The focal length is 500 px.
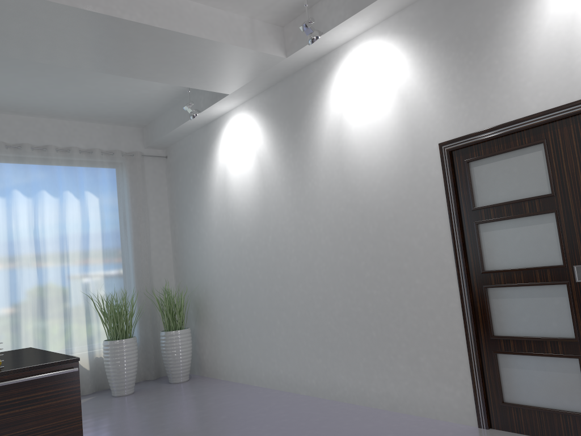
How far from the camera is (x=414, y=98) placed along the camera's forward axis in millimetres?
3940

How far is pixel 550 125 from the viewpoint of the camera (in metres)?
3.17

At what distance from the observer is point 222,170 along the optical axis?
6.15 metres

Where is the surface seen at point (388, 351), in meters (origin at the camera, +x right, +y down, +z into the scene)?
(0.81, 1.10, 4.18)

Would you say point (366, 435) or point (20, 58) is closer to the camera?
point (366, 435)

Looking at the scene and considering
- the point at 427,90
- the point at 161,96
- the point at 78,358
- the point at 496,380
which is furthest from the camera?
the point at 161,96

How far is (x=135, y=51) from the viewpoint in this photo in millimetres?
4238

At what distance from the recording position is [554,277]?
10.4 feet

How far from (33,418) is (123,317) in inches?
134

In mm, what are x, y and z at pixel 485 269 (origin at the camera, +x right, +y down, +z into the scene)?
(1371, 365, 3538)

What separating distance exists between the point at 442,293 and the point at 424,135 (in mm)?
1208

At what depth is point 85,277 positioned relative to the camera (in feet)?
20.9

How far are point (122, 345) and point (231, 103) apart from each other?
10.1 feet

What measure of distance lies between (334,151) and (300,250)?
41.8 inches

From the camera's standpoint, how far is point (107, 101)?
6.10m

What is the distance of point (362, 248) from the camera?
4.39 m

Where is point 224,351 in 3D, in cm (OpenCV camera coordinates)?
(-80, 164, 617)

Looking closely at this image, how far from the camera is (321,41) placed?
4.42m

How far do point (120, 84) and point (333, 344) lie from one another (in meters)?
3.65

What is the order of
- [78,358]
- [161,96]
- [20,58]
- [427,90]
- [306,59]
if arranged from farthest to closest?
[161,96] > [306,59] > [20,58] > [427,90] > [78,358]

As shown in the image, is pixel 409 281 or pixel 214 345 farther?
pixel 214 345

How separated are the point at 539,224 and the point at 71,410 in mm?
3086

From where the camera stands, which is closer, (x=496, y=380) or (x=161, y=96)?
(x=496, y=380)
